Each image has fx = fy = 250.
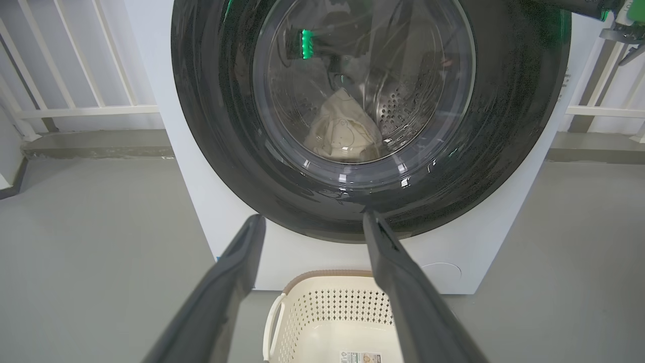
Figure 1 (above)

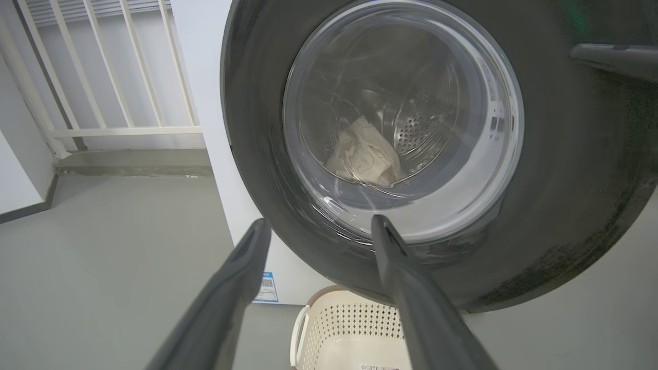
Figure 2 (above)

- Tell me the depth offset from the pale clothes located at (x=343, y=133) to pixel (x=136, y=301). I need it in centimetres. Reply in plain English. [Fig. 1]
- The distance from the camera to pixel (x=136, y=301) exceeds that to the pale clothes located at (x=343, y=133) by 9.0 cm.
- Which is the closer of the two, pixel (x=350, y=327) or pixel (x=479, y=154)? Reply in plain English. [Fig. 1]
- Weighing pixel (x=350, y=327) against pixel (x=479, y=154) for camera distance, the nearer is pixel (x=479, y=154).
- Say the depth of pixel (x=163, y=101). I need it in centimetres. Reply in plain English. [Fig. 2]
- The z-distance from the camera to pixel (x=163, y=101) is 117.6 cm.
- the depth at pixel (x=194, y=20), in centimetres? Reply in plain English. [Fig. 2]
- Pixel (x=194, y=20) is at a depth of 31.7 cm.
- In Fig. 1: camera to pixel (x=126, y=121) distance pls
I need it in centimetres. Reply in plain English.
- The distance from the camera to pixel (x=126, y=121) is 120.9 cm.
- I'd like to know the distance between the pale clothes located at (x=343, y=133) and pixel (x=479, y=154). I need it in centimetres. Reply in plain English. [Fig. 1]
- The pale clothes located at (x=343, y=133) and pixel (x=479, y=154) sit about 22.4 cm from each other.
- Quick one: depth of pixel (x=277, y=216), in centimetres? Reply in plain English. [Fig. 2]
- The distance between the lens and pixel (x=277, y=216) is 41.9 cm.
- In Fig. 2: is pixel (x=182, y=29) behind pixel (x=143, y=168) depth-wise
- No
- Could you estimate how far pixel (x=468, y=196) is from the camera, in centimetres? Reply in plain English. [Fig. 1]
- Pixel (x=468, y=196) sits 33.7 cm from the camera.
